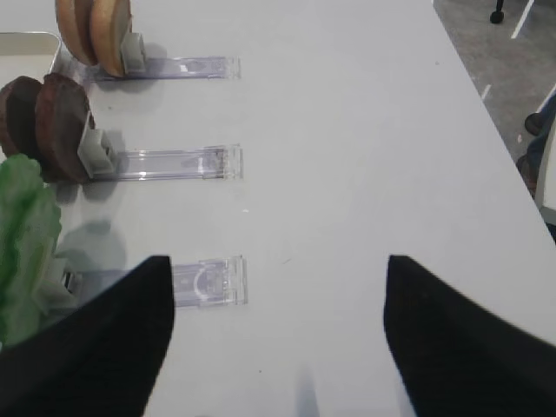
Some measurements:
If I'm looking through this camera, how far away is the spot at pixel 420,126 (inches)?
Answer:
17.2 in.
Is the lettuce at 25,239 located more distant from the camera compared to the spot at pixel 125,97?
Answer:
No.
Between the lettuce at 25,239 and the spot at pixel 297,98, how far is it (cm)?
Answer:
29.3 cm.
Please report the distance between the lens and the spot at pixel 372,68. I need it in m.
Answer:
0.489 m.
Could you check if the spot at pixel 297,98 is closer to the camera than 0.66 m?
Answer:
Yes.
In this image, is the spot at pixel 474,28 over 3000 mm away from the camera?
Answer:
No.
